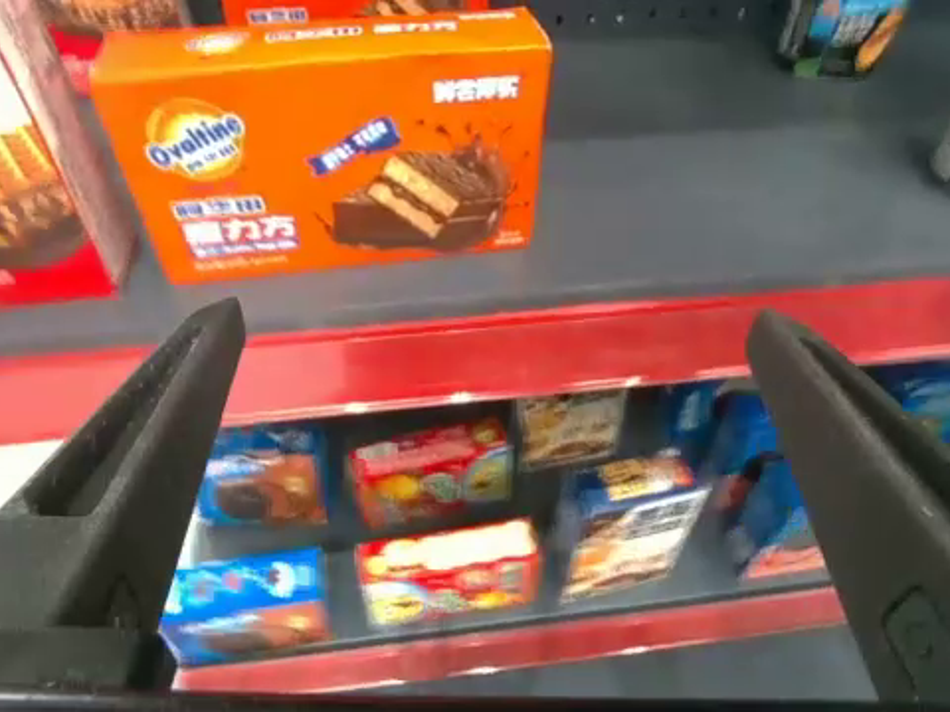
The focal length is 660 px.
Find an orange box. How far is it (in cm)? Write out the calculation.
Location: (327, 141)
Endpoints: (120, 160), (540, 133)
Size in the image = sqrt((540 - 120)^2 + (160 - 133)^2) = 421 px
Physical size: about 16.3 cm
Depth = focal length * physical size / size in the image = 660 * 16.3 / 421 = 25.6 cm
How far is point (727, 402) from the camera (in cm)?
63.4
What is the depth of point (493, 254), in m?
0.307
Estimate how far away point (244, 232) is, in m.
0.275
